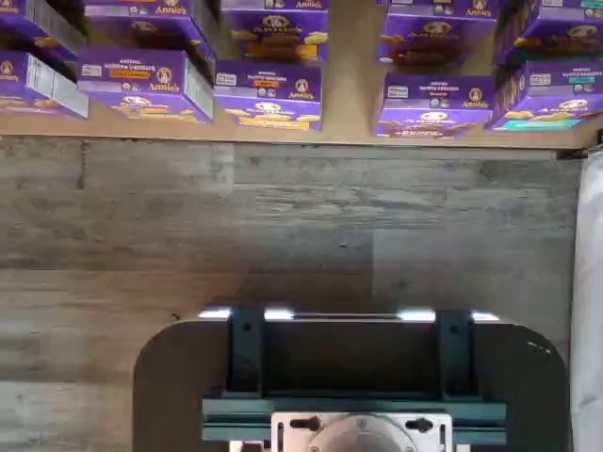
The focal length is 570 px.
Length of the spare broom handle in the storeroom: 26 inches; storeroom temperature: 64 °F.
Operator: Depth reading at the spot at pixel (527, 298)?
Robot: Approx. 994 millimeters
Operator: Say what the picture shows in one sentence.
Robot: The picture looks down past a dark piece of equipment at a wood-look floor and a shelf of purple Annie's boxes.
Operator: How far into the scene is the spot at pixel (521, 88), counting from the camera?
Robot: Approx. 744 millimeters
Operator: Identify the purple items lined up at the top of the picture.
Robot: They are boxes of Annie's packaged food.
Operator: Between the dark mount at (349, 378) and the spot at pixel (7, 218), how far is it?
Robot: Approx. 721 millimeters
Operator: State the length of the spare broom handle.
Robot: 26 inches
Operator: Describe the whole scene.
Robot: Purple Annie's boxes are lined up in rows on a tan shelf at the top of the view. Below the shelf is a greyish-brown wood-look floor. At the bottom is a dark mount with teal brackets and a silver metal plate.
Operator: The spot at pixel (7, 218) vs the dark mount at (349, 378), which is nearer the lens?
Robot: The dark mount at (349, 378)
